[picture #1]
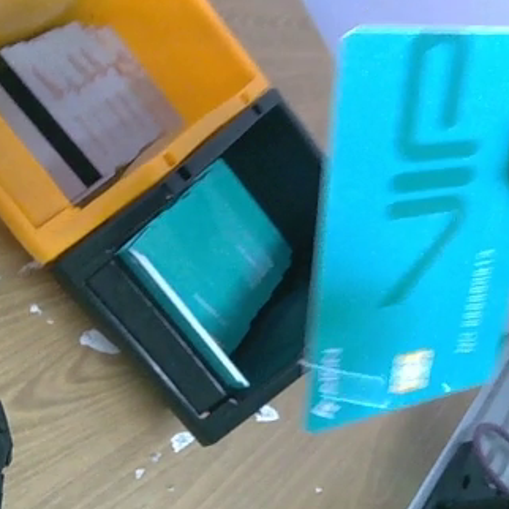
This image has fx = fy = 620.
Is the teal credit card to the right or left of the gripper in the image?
right
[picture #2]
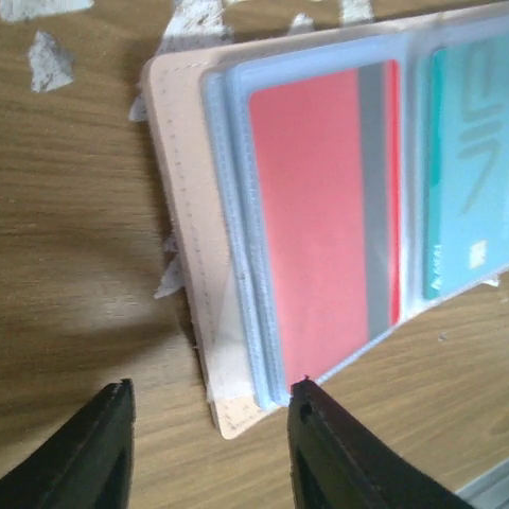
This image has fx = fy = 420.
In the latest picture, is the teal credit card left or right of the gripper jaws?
right
